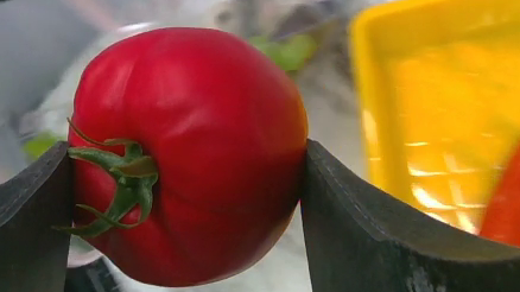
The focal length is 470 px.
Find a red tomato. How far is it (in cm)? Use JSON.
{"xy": [215, 115], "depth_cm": 11.5}
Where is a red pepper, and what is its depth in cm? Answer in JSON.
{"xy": [508, 216], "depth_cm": 29.3}
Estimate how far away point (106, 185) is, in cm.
12.1
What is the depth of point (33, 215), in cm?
9.7
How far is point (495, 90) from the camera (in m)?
0.351
